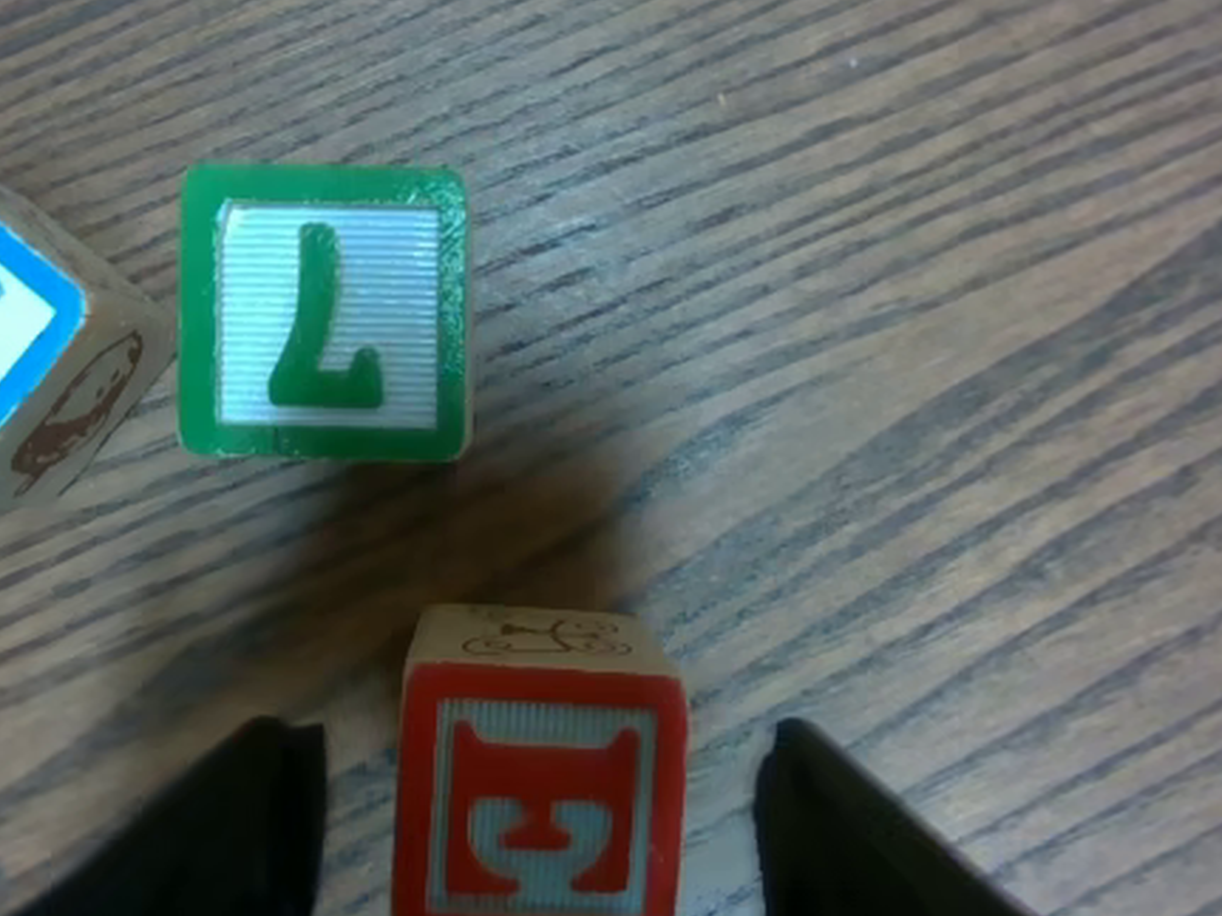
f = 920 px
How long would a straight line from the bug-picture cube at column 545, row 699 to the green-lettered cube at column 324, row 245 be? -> 51 millimetres
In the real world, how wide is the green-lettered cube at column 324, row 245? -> 29 millimetres
